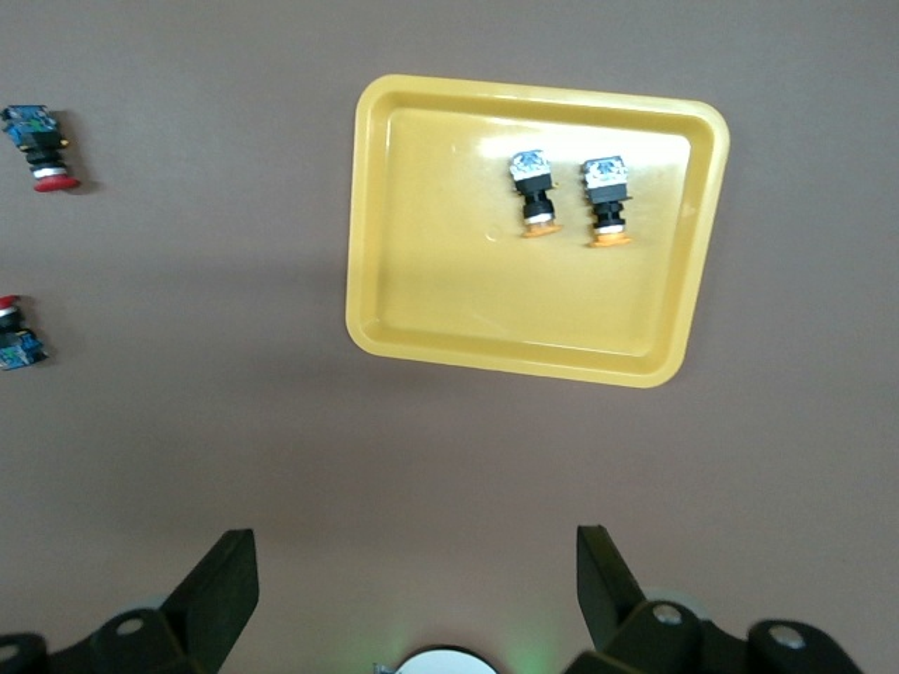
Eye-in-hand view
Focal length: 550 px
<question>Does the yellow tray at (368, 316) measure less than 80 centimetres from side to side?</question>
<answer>Yes.</answer>
